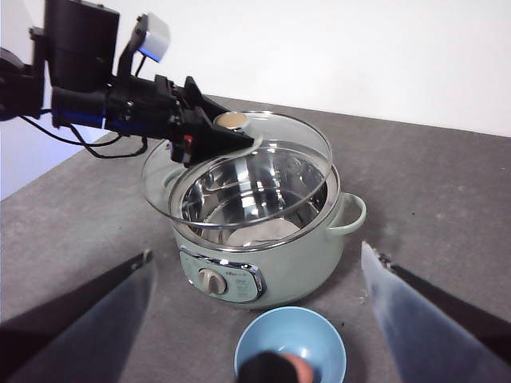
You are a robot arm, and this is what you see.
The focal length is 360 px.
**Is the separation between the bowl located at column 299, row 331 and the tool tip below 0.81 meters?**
yes

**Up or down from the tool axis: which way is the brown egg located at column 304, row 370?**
down

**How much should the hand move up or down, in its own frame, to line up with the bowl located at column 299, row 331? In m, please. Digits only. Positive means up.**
-0.245

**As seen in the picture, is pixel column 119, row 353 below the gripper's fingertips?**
yes

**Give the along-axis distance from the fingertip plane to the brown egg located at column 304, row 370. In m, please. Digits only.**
0.179

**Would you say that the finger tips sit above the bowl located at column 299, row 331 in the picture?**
yes

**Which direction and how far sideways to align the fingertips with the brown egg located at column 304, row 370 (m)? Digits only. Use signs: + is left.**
-0.047

